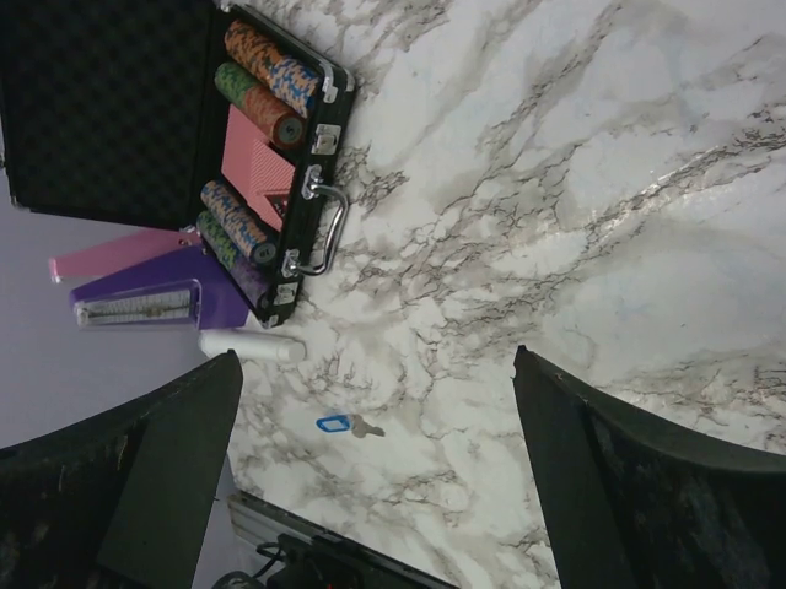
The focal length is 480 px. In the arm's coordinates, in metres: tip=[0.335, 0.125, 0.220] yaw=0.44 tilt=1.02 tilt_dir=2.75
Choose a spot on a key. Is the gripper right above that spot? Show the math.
Key: pixel (361, 428)
Going straight down, the gripper lands at: (642, 284)
Error right in the image: about -0.278 m
Error up in the image: about -0.189 m
Image right, in the arm's axes = (cos(yaw), sin(yaw)) = (cos(0.44), sin(0.44)) = (0.905, 0.426)
Image up, in the arm's axes = (-sin(yaw), cos(yaw)) = (-0.426, 0.905)
Move = error right * image right + error up * image up = -0.278 * (0.905, 0.426) + (-0.189) * (-0.426, 0.905) = (-0.171, -0.289) m
Goal = tip + move = (0.335, 0.125) + (-0.171, -0.289) = (0.164, -0.164) m
Distance to move = sqrt((-0.171)^2 + (-0.289)^2) = 0.336 m
Lined up (within 0.02 m)? 0.336 >= 0.02, so no
